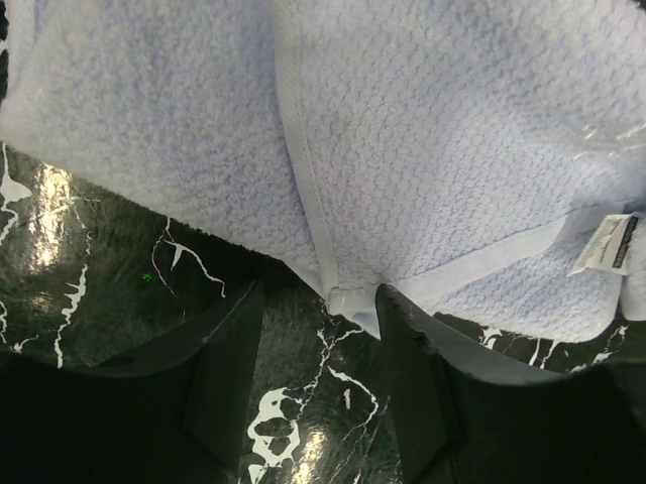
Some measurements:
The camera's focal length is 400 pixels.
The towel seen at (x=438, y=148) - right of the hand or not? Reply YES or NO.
YES

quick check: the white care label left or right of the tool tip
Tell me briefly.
Right, as far as I can tell.

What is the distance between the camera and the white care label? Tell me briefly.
Looks like 16.7 centimeters.

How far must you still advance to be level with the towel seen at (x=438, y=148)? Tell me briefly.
Approx. 3.3 centimeters.

